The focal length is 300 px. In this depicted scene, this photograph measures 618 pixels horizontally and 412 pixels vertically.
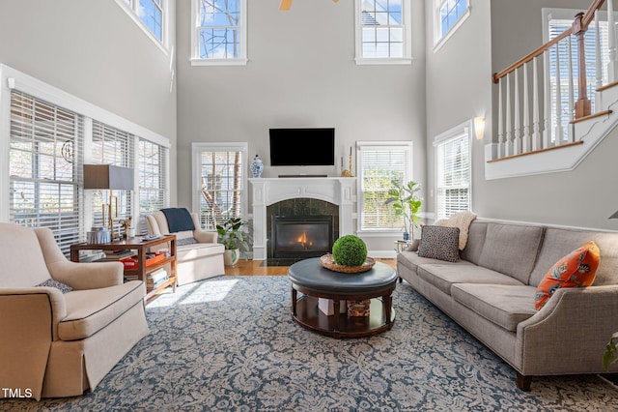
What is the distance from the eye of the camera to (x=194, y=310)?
10.4 ft

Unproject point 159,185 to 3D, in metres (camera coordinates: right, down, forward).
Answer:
(-2.60, -0.36, 5.21)

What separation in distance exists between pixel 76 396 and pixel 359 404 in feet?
5.51

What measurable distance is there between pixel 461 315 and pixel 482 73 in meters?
3.25

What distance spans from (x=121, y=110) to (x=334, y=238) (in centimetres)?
396

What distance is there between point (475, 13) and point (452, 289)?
384 cm

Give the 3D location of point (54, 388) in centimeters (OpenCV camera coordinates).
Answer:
(-150, 108, 177)

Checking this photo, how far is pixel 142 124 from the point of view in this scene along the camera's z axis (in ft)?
14.9

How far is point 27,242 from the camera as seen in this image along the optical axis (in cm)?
224

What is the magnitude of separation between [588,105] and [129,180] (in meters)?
4.59

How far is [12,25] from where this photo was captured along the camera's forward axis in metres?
2.49

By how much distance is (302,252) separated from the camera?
572 centimetres

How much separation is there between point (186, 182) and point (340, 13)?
14.5 feet

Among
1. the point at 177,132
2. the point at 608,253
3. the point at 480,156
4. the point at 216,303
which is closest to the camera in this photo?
the point at 608,253

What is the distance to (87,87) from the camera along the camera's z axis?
3.37 metres

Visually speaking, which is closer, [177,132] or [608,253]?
[608,253]

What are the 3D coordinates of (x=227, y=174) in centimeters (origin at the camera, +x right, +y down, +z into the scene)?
(-159, -61, 585)

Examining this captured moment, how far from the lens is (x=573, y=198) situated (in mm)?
2689

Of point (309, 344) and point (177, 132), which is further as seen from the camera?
point (177, 132)

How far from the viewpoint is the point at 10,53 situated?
2.47 m

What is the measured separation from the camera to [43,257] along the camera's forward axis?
2.38 meters

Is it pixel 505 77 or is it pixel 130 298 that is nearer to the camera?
pixel 130 298

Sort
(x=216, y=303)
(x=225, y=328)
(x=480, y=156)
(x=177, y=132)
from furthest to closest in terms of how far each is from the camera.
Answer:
(x=177, y=132)
(x=480, y=156)
(x=216, y=303)
(x=225, y=328)
